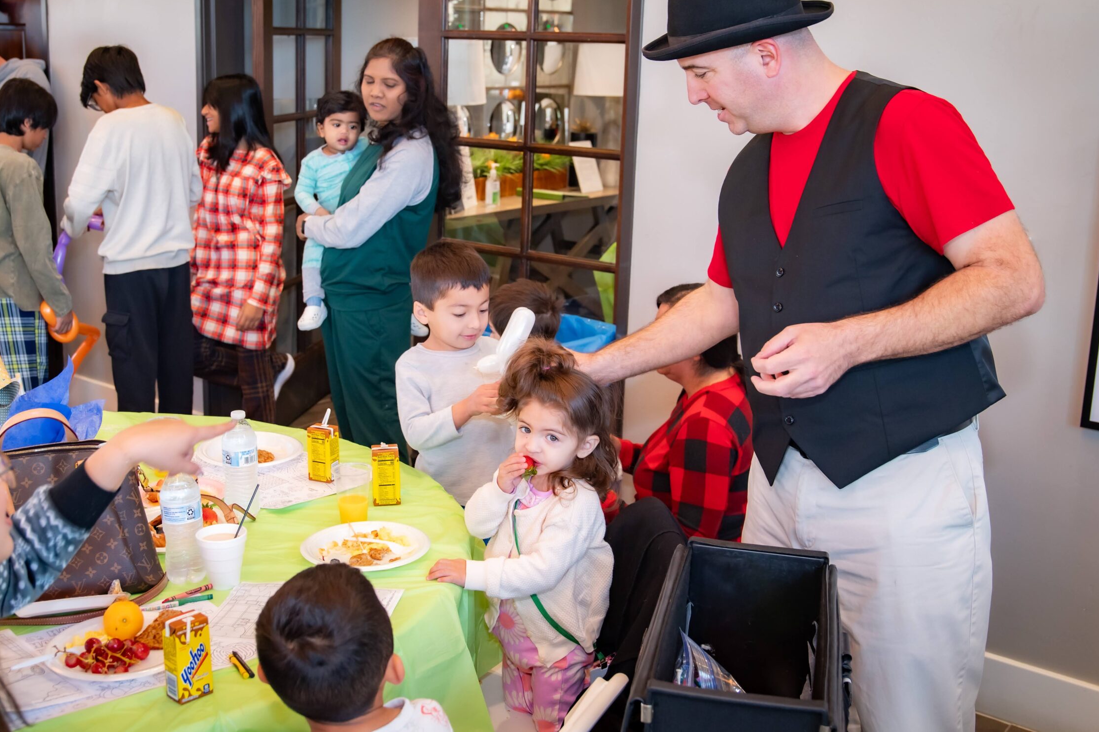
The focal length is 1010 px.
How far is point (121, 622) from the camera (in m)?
1.51
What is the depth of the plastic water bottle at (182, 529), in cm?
172.7
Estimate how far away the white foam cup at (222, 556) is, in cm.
169.4
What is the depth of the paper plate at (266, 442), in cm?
233.0
